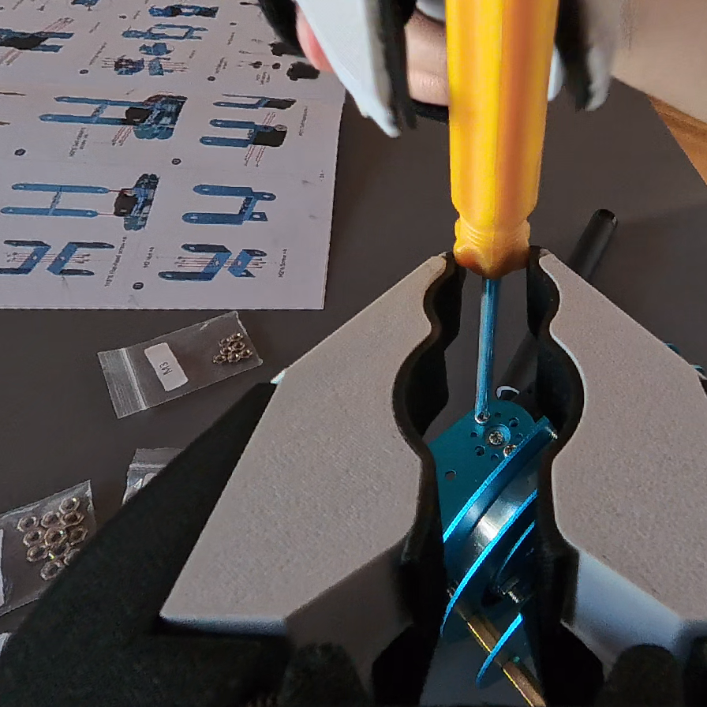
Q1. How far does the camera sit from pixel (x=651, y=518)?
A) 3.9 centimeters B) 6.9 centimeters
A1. B)

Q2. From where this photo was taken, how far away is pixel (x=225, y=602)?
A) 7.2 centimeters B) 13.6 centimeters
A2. A)

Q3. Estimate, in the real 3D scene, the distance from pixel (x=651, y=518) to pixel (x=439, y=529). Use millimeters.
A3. 26 millimeters.

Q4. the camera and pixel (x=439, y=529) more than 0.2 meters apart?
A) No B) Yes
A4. A)

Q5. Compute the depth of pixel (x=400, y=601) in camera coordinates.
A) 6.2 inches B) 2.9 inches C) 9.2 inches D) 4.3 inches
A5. B)

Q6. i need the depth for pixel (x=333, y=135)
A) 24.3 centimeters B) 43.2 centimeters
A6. B)

